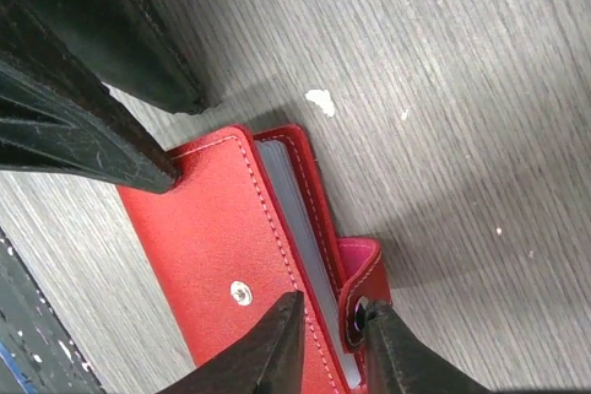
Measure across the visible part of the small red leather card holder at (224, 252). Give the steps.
True size: about 7.8 cm
Opposite edges: (178, 323), (368, 238)
Size in pixels = sqrt((368 - 178)^2 + (323 - 238)^2) = 208 px
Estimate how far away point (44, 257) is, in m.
0.257
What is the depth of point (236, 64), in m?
0.174
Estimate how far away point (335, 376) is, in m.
0.173
